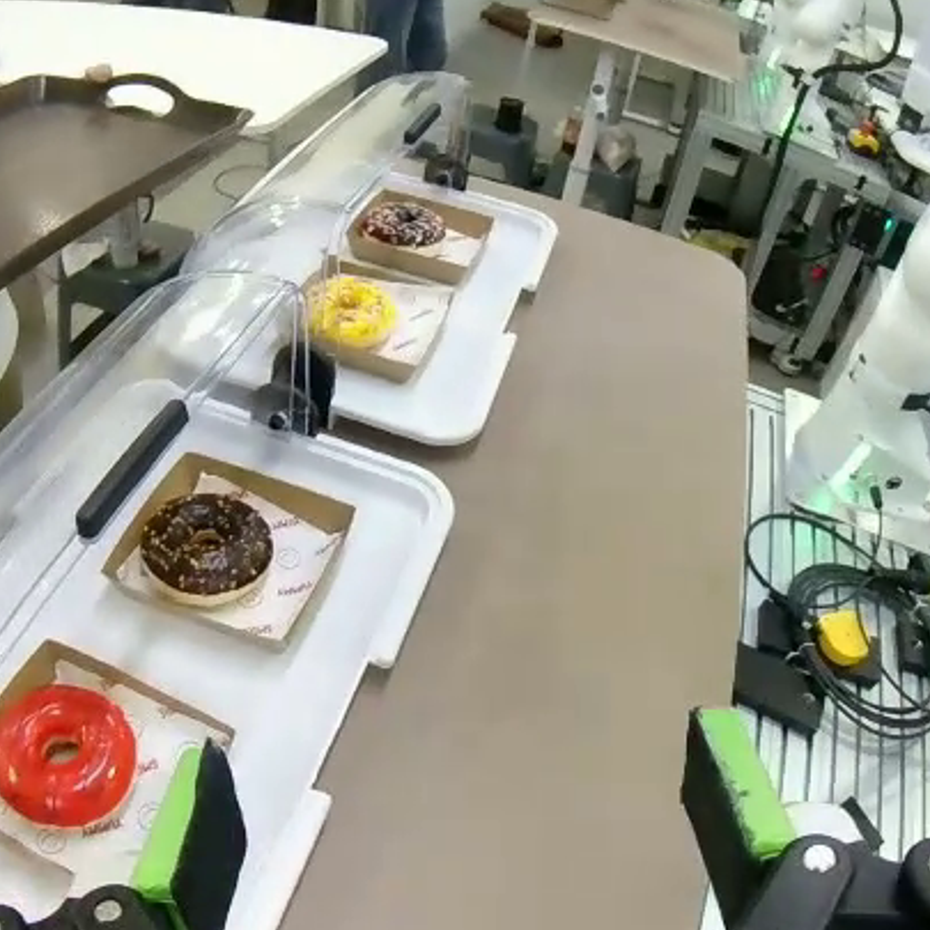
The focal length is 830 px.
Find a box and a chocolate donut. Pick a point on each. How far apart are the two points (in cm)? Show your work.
Box: at (327, 513), depth ≈ 61.8 cm
Chocolate donut: at (203, 545), depth ≈ 57.0 cm
Difference in the image plane ≈ 8.6 cm
Depth difference = 61.8 - 57.0 = 4.8 cm
Distance = √(difference in the image plane² + depth difference²) = √(8.6² + 4.8²) = 9.8 cm
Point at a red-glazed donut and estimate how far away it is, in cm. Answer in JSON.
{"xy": [60, 747], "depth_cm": 46.6}
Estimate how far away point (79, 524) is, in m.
0.36
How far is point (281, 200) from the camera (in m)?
0.63
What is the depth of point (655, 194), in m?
2.83
